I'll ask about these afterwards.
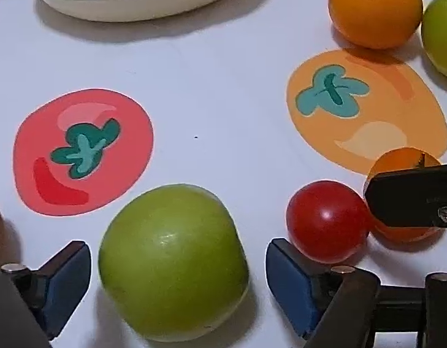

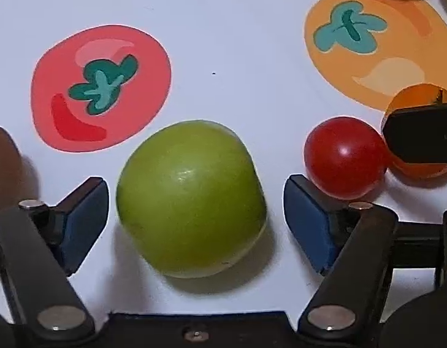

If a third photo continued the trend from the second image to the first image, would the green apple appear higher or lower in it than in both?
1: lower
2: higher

1

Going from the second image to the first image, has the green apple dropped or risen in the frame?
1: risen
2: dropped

2

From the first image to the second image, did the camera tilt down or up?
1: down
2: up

1

